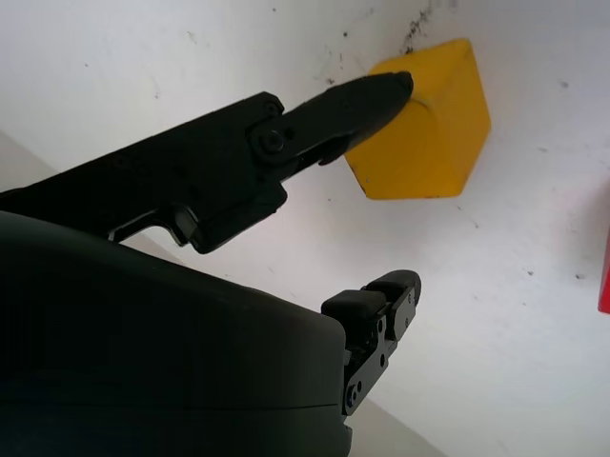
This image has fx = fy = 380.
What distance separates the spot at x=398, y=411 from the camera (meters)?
0.665
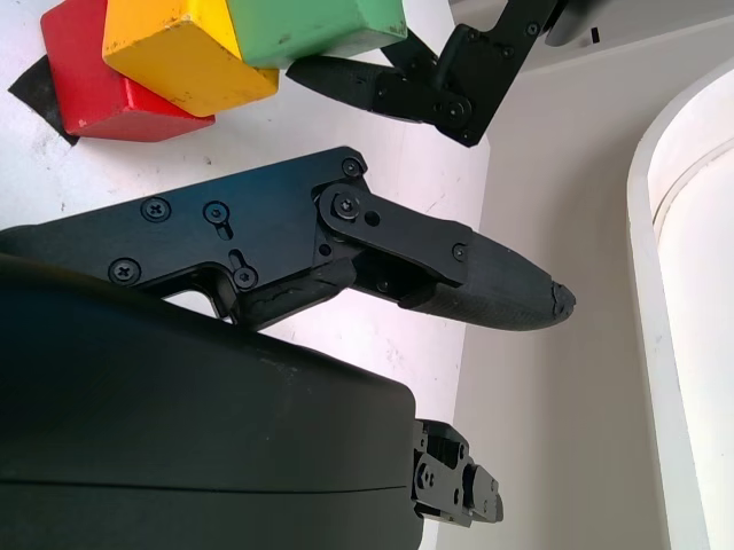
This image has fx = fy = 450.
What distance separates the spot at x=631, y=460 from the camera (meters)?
0.768
